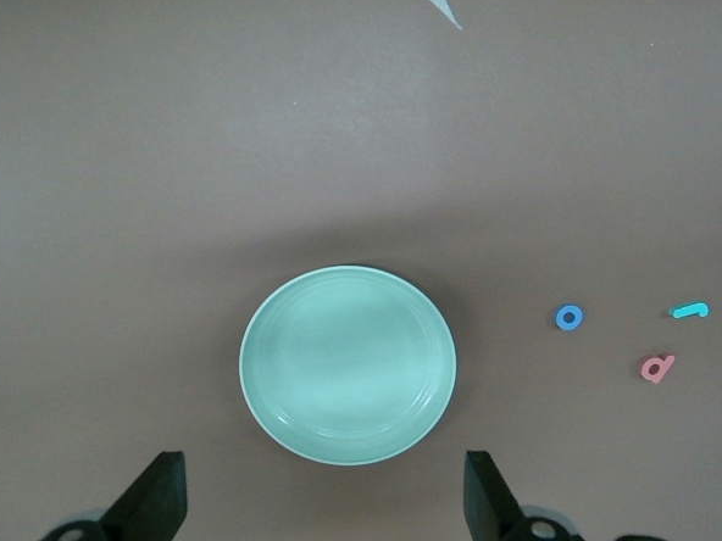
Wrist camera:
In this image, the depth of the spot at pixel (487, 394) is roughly 0.466 metres.
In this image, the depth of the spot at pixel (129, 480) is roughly 0.476 metres.
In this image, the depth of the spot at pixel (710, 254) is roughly 0.442 metres.
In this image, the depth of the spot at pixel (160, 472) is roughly 0.131 metres.
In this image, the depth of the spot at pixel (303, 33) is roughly 0.392 metres.
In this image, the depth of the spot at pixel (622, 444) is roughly 0.483 metres.
